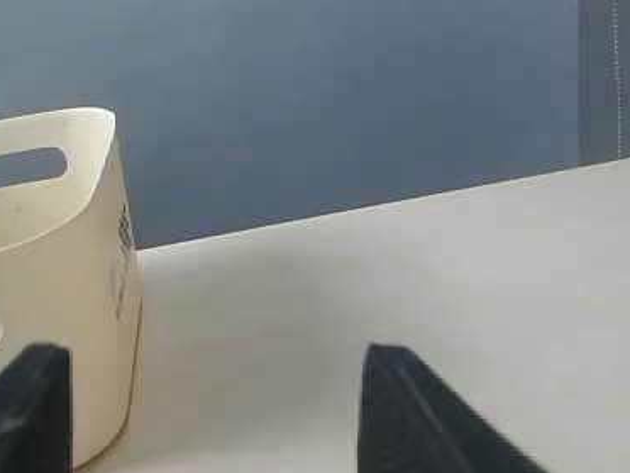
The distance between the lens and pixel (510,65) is 1019 mm.
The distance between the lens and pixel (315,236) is 684 mm.
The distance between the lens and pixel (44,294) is 406 mm.
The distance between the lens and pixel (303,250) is 665 mm.
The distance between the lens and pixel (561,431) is 450 mm.
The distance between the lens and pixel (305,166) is 1025 mm.
